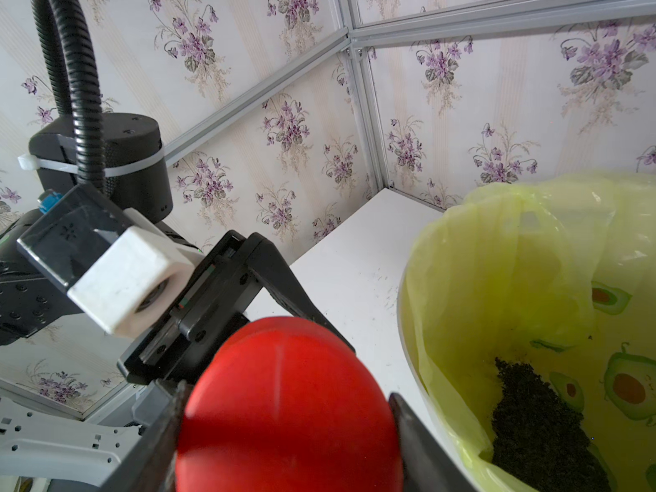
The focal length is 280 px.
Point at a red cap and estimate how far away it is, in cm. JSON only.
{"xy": [289, 431], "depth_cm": 7.7}
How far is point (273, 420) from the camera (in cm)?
7.8
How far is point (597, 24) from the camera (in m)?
0.343
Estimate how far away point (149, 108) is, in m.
0.523
